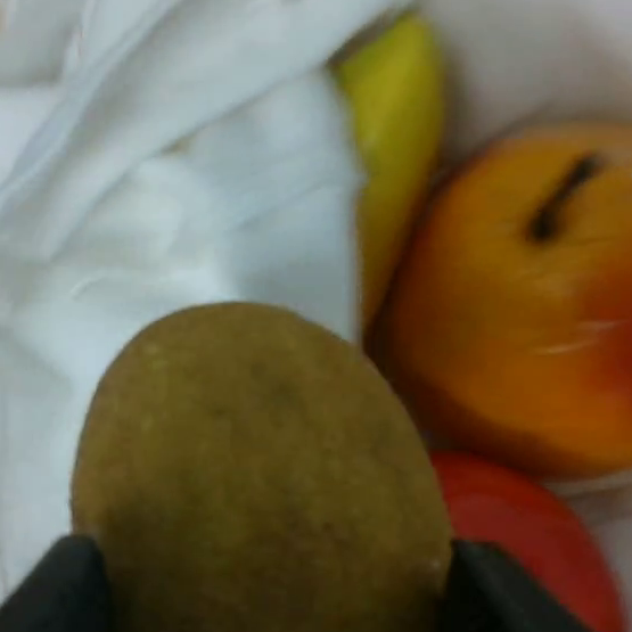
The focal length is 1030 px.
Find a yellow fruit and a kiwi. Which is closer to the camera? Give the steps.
Yellow fruit: at (390, 73), depth ~ 21.4 cm
Kiwi: at (257, 500), depth ~ 10.7 cm
Compare the depths: 10.7 < 21.4
Closer: kiwi
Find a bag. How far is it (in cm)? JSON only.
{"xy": [131, 162], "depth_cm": 22.1}
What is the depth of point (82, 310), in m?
0.240
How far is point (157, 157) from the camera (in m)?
0.220
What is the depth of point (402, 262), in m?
0.228
